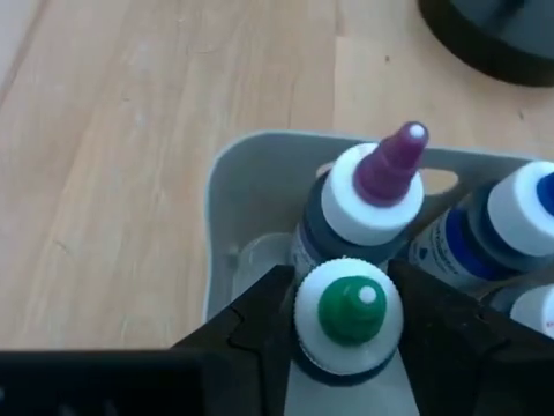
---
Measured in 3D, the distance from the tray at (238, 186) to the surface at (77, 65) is 14.3 cm.
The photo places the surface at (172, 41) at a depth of 22.8 cm.
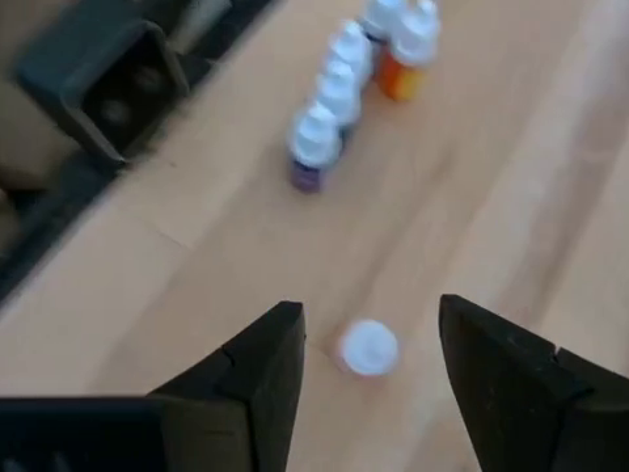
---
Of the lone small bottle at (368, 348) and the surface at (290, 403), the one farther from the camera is the lone small bottle at (368, 348).
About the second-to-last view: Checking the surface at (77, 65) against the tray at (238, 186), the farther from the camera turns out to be the surface at (77, 65).
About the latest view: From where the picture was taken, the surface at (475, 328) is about 8.4 cm away.
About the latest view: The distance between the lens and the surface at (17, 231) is 17.2 cm.
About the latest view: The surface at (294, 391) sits 9.0 cm from the camera.
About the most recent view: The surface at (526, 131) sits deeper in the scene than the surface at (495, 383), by 12.6 cm.
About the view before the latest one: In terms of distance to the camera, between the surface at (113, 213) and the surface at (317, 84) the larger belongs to the surface at (317, 84).
